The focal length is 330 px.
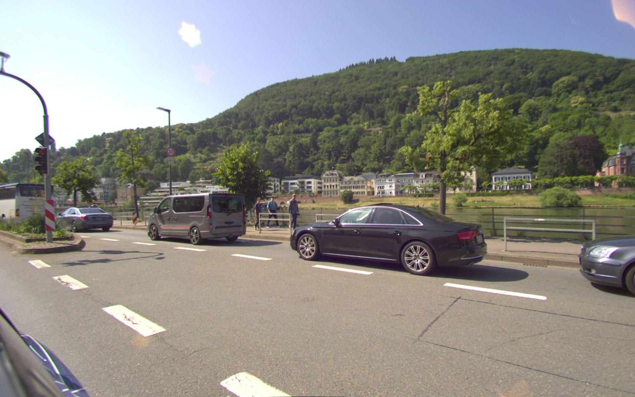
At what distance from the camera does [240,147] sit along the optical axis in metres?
19.0

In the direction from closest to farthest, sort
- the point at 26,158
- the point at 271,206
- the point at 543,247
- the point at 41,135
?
1. the point at 543,247
2. the point at 41,135
3. the point at 271,206
4. the point at 26,158

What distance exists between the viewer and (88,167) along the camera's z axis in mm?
34829

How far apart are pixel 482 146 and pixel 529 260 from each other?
517 centimetres

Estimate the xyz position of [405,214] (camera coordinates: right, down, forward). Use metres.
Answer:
(2.06, 0.38, 7.31)

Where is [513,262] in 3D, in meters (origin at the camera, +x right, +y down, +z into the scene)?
(5.13, 1.63, 8.42)

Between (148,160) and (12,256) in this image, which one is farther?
(148,160)

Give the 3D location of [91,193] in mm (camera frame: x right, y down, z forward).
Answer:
(-22658, -425, 33764)

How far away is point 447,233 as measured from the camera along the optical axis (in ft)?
22.1

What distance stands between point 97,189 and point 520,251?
126 feet

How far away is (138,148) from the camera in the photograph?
27.3m

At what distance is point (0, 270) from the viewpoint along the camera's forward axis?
7.60 metres

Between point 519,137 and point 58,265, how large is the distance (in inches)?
564

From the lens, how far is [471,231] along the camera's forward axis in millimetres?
6581

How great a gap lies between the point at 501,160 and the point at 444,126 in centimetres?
259

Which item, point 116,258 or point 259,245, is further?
point 259,245

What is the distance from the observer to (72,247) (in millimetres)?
10793

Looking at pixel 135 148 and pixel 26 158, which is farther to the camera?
pixel 26 158

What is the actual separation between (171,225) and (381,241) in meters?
9.30

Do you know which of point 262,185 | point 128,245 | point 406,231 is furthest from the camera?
point 262,185

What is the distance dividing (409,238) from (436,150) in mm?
6444

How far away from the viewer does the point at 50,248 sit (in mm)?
10534

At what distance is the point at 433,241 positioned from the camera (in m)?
6.74
